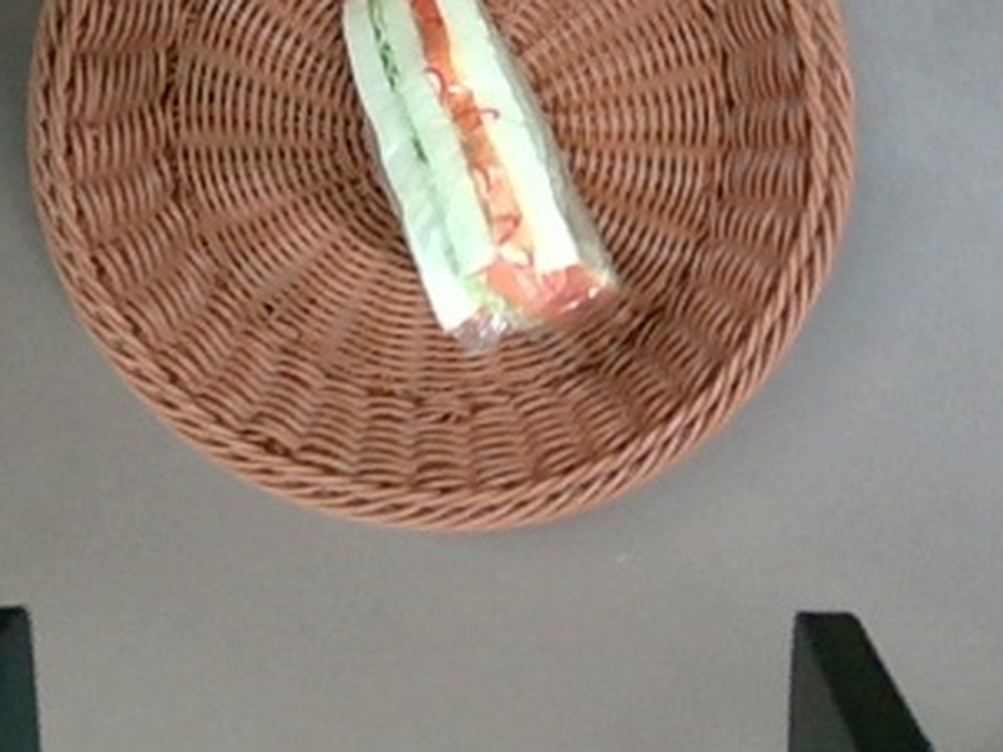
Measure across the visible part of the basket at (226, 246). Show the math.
Actual size ≈ 29.0 cm
Edge pixels: (31, 122), (849, 122)
Size in pixels = 849 − 31 = 818 px
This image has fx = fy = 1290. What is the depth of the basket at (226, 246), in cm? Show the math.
Distance from the camera = focal length × actual size / size in pixels = 1290 × 29.0 / 818 = 45.7 cm
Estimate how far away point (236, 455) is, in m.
0.48
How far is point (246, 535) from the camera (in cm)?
54.5
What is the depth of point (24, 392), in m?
0.53
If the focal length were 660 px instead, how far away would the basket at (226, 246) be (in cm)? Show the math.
Distance from the camera = focal length × actual size / size in pixels = 660 × 29.0 / 818 = 23.4 cm
